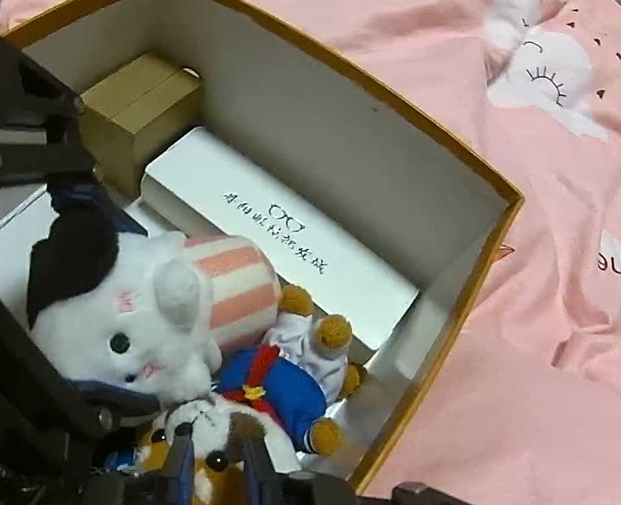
<question>How far from the camera would you say the spot at pixel [325, 249] is, in cm? A rough figure will do. Write numbers in words.</question>
<answer>Twenty-seven centimetres</answer>
<question>How far from the camera would you say the spot at pixel [49, 183] is, in cm? A rough figure will do. Write numbers in words.</question>
<answer>Fifteen centimetres</answer>
<question>How far from the camera would you say the spot at pixel [594, 431] is, in cm? A rough figure will do. Write numbers in words.</question>
<answer>Twenty centimetres</answer>
